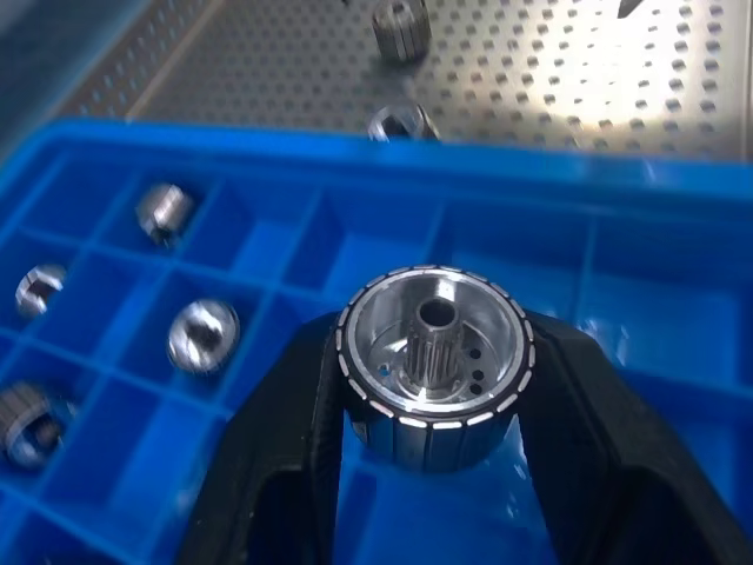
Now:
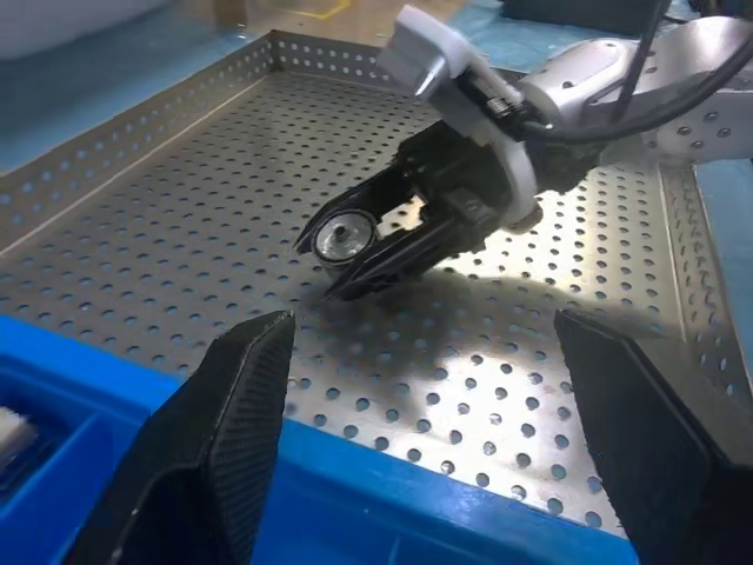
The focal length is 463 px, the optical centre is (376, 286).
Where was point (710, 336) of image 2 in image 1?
out of view
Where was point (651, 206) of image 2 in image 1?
out of view
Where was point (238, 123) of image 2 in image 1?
out of view
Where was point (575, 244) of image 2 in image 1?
out of view
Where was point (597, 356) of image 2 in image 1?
on the gripper
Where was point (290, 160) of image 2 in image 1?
out of view
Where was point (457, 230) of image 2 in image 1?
out of view
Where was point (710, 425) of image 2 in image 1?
on the gripper
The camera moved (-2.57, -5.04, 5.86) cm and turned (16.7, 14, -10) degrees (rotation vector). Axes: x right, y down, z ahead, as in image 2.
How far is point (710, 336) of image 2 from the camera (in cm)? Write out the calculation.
Match in image 1: out of view, so can't triangulate
Depth ≈ 23.1 cm
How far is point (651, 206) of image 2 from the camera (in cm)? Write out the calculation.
Match in image 1: out of view, so can't triangulate
Depth ≈ 33.5 cm
